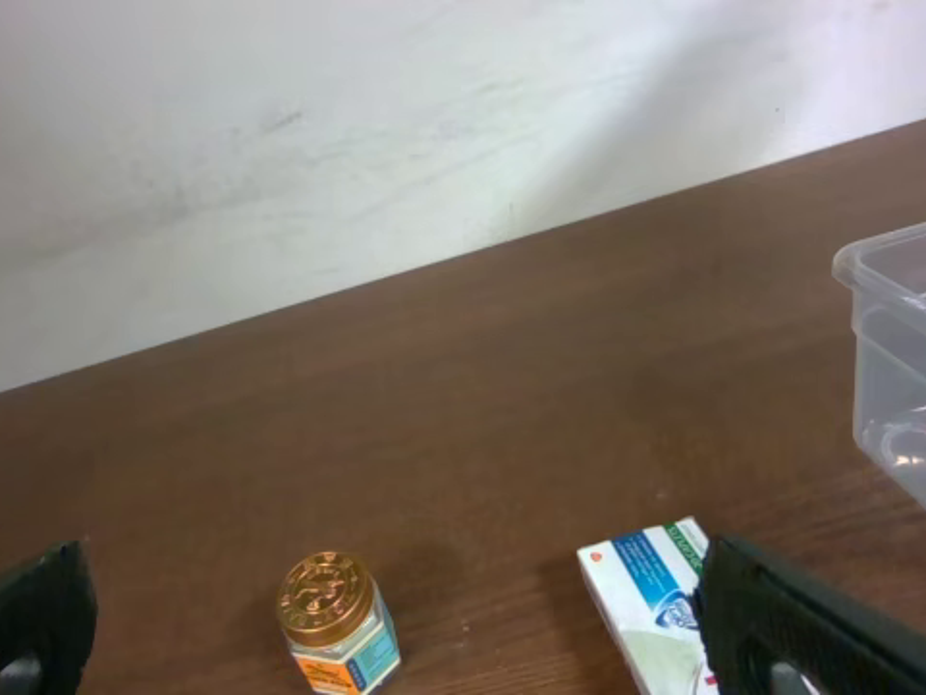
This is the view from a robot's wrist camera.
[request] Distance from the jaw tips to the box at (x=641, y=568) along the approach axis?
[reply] 0.112 meters
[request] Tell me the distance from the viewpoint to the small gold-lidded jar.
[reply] 0.235 meters
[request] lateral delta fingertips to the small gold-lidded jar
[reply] Left by 0.024 meters
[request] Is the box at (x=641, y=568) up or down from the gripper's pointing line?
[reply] Down
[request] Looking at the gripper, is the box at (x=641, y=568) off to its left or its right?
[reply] Right
